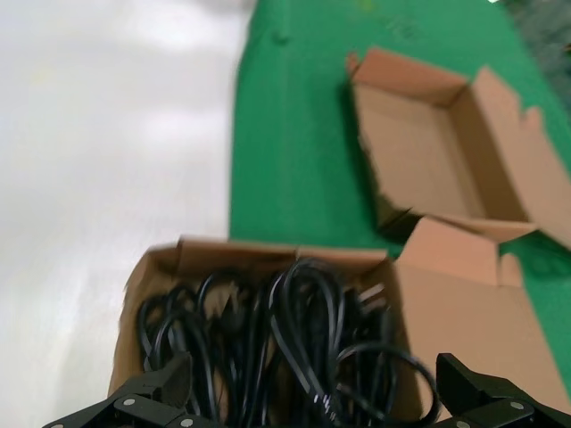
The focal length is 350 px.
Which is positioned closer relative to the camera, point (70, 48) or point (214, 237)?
point (214, 237)

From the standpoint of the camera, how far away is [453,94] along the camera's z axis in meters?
0.532

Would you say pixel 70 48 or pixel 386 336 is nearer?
pixel 386 336

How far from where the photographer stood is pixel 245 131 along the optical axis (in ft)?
1.283

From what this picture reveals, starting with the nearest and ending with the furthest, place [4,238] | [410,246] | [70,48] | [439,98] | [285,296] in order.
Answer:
[285,296], [4,238], [410,246], [70,48], [439,98]

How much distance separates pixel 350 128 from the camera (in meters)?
0.455

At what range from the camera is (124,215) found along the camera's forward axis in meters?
0.302

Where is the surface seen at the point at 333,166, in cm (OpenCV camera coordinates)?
(5.4, -5.9, 41.3)

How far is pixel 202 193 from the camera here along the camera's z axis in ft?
1.109

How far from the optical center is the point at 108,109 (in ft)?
1.137

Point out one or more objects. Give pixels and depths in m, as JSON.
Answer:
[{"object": "empty box", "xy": [428, 152], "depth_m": 0.488}]

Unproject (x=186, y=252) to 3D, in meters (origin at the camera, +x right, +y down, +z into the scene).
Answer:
(-0.074, 0.027, 0.258)

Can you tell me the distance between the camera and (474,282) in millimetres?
373

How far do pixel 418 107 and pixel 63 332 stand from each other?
0.521 m

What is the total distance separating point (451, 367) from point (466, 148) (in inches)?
18.00

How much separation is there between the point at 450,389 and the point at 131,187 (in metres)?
0.290

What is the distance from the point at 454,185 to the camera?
18.59 inches

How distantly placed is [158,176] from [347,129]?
9.67 inches
